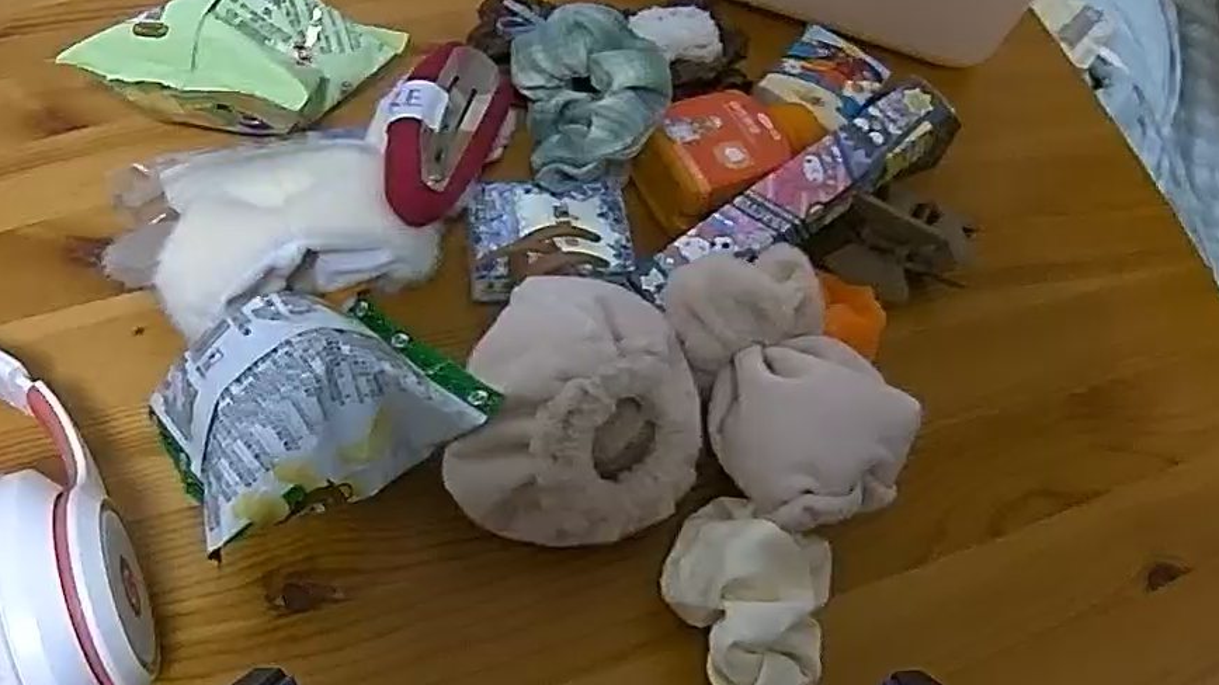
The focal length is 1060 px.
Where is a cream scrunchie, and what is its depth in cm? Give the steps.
Pixel: (750, 607)
Opposite edges: (666, 604), (821, 622)
Apparent size = √((821 - 666)² + (622 - 604)²) = 156 px
Real size ≈ 5.2 cm
Depth = focal length · real size / apparent size = 1060 · 5.2 / 156 = 35.3 cm
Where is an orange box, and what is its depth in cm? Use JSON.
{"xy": [722, 150], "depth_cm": 40.4}
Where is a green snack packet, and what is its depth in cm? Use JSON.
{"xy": [238, 52], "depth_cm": 37.1}
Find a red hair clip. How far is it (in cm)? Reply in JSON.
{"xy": [448, 129], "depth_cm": 36.6}
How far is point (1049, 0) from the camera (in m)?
0.638
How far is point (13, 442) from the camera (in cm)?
34.5
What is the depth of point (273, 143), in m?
0.397
